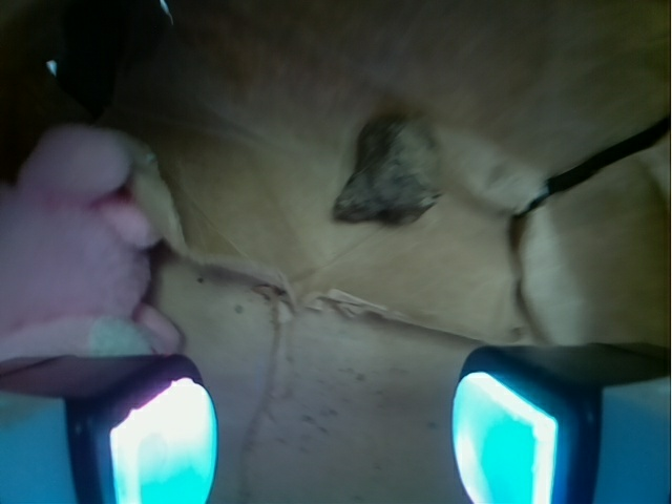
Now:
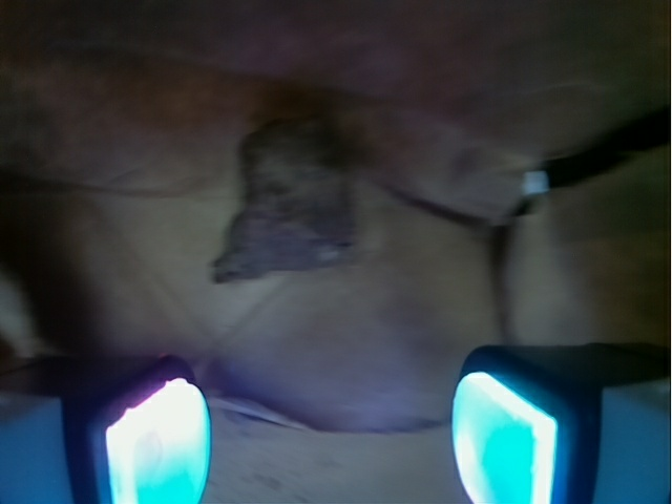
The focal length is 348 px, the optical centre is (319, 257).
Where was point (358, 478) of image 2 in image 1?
[418, 387]
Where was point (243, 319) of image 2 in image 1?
[343, 251]
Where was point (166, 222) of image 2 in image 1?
[297, 172]
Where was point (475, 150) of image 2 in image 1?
[508, 161]
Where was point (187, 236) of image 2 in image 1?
[309, 186]
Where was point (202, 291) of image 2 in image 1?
[315, 226]
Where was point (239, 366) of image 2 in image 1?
[342, 281]
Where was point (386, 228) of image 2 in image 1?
[440, 211]
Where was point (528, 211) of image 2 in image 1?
[537, 206]
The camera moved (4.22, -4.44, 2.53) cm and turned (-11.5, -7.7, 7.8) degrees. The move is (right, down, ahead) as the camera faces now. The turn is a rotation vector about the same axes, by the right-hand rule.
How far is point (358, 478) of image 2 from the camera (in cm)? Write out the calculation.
In image 1: (418, 387)
Lens distortion: too large to triangulate
Depth ≈ 9.0 cm
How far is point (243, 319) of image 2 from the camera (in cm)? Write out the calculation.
In image 1: (343, 251)
Lens distortion: small
With the camera's turn undone = (343, 251) rotated by (11.5, 7.7, -7.8) degrees = (386, 173)
Parallax in y = 173 - 319 = -146 px
Pixels from centre = 173 - 257 = -84 px
Depth = (focal length · move down - pixels from centre · move ahead) / parallax = (348 · (-4.44) - (-84) · 2.53) / (-146) = (-1545.12 - (-212.52)) / (-146) = -1332.6 / (-146) = 9.1 cm
